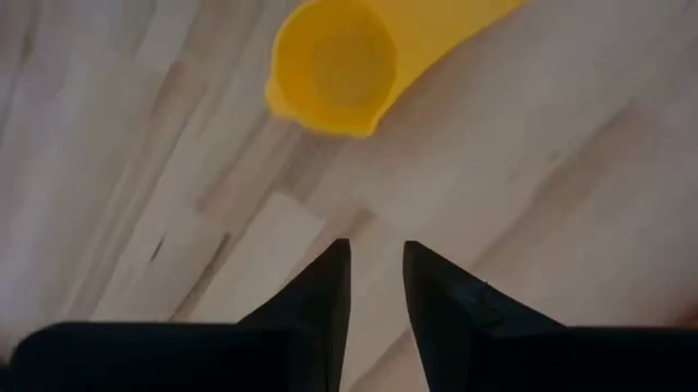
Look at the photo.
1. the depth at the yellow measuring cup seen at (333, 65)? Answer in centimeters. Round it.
19 cm
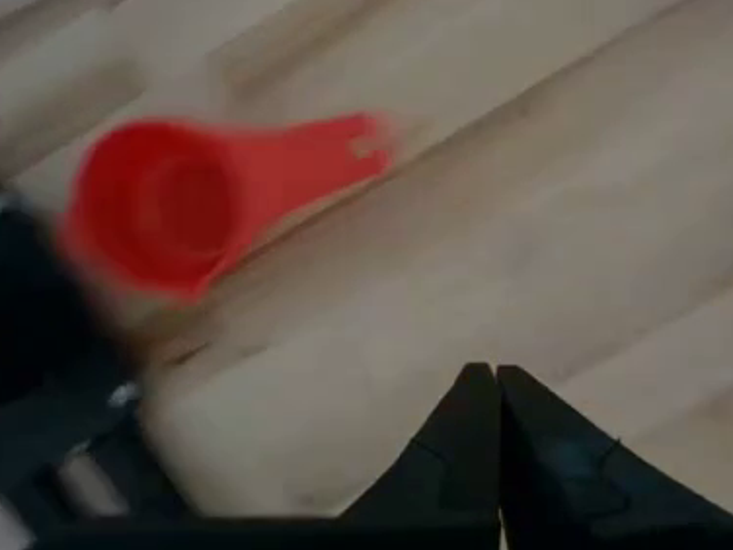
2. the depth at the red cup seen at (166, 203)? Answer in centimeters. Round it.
32 cm
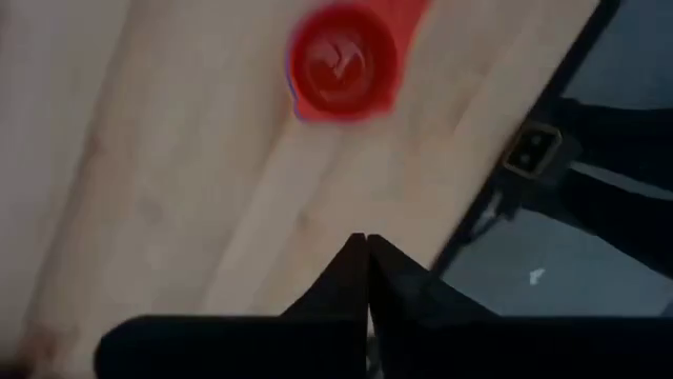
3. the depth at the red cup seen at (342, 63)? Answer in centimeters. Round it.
26 cm
